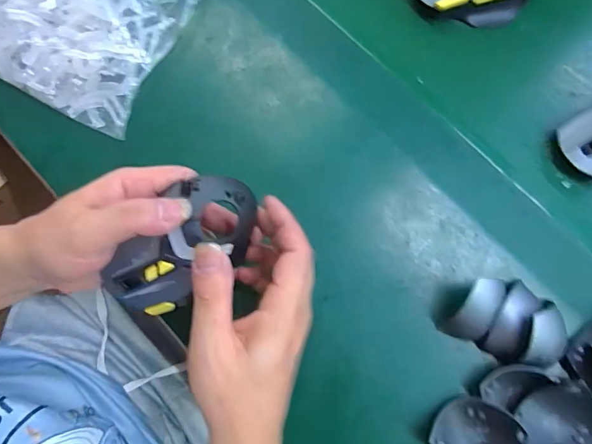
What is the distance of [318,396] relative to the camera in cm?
32.6

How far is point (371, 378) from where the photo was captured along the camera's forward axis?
1.079ft

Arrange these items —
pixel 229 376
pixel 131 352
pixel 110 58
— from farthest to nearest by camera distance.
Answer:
pixel 131 352 → pixel 110 58 → pixel 229 376

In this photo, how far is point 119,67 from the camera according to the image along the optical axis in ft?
1.208

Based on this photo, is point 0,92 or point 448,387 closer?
point 448,387

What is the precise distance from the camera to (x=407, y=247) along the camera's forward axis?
355 millimetres

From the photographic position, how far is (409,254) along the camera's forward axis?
352 mm

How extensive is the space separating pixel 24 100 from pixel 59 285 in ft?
0.684

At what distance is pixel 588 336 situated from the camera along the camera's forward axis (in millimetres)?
325

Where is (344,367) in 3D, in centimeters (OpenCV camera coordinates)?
(4.0, 11.8, 32.9)

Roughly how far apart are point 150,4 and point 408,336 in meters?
0.388

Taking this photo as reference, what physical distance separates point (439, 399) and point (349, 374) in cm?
7.3

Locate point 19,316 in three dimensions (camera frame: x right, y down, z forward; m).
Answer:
(-0.297, 0.102, 0.437)

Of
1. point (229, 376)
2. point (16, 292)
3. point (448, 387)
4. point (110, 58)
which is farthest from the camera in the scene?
point (110, 58)

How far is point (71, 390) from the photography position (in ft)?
1.170

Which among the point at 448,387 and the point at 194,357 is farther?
the point at 448,387

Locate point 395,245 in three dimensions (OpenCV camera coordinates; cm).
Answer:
(8.8, 2.1, 35.6)

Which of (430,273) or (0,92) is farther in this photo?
(0,92)

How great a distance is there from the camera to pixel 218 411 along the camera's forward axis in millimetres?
235

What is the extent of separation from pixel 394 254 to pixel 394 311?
0.048m

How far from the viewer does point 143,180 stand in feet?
0.890

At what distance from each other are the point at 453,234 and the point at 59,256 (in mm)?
302

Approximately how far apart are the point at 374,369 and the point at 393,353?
0.066 feet
